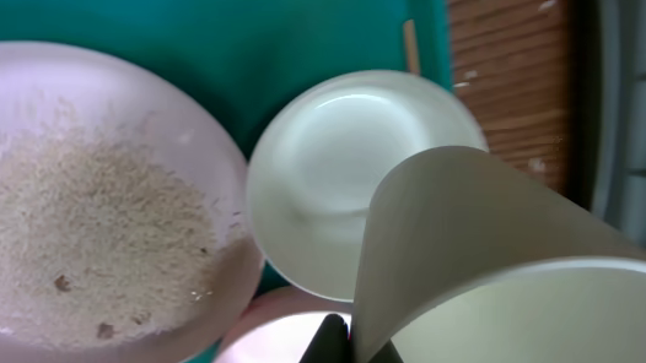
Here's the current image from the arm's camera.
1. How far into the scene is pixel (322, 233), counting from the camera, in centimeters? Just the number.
23.2
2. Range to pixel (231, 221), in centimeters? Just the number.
22.9
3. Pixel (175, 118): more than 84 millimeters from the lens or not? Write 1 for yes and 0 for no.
1
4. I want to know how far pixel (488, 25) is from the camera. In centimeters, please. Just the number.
22.4
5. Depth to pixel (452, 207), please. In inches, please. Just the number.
3.5
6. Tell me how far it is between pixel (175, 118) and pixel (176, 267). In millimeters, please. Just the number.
85
